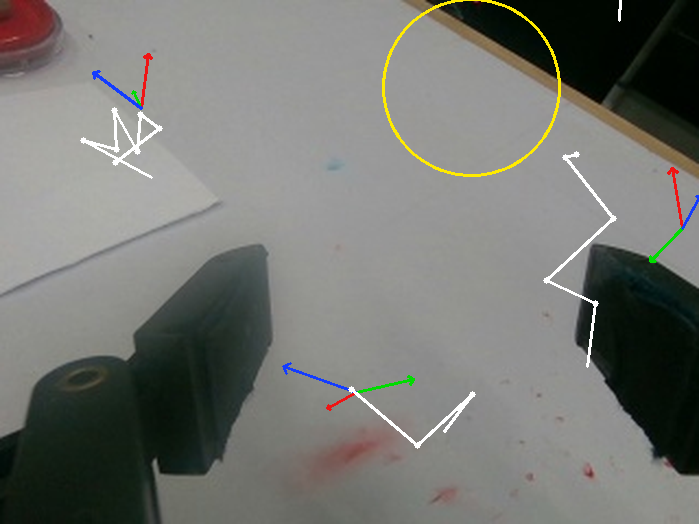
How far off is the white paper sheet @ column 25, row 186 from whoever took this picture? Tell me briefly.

About 0.191 m from the camera.

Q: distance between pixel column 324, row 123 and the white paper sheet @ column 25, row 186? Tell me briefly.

Roughly 0.148 m.

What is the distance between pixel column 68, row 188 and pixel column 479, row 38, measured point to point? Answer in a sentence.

My estimate is 0.456 m.

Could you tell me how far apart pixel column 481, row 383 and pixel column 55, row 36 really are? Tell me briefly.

Roughly 0.263 m in a straight line.

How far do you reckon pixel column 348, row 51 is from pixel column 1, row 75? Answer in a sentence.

They're about 0.211 m apart.

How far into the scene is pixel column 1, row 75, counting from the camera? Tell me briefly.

About 0.233 m.

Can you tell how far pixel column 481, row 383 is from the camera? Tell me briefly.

About 0.179 m.

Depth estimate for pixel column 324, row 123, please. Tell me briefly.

Depth: 0.276 m.

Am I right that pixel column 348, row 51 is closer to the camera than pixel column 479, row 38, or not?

yes

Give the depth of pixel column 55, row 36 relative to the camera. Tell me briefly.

0.249 m, roughly.

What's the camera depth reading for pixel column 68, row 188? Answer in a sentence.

The camera is 0.196 m from pixel column 68, row 188.

